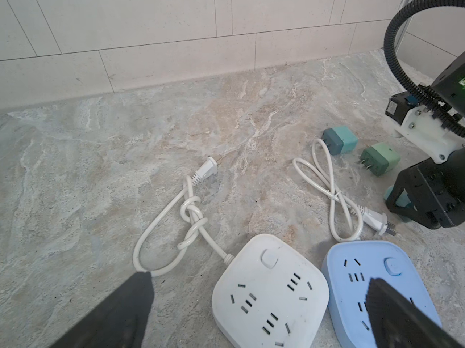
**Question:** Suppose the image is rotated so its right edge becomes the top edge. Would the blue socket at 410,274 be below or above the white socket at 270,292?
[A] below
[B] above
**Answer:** B

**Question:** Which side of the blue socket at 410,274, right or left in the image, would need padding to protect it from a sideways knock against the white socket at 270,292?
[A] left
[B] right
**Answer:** A

